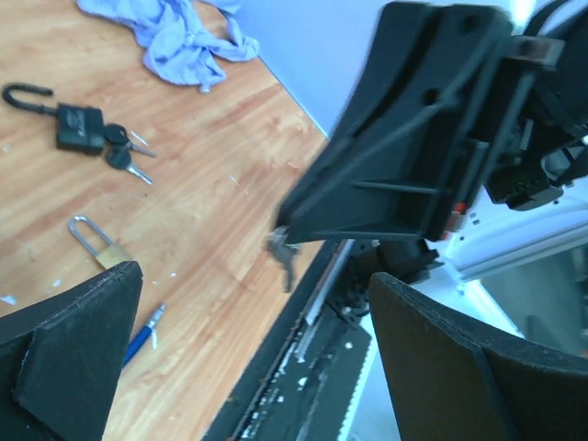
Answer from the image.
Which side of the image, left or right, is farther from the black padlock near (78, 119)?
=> Right.
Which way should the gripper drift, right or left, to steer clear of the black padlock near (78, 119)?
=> Right.
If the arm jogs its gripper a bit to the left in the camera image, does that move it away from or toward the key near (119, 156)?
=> Toward.
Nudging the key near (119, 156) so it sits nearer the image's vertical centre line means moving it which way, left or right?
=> Right.
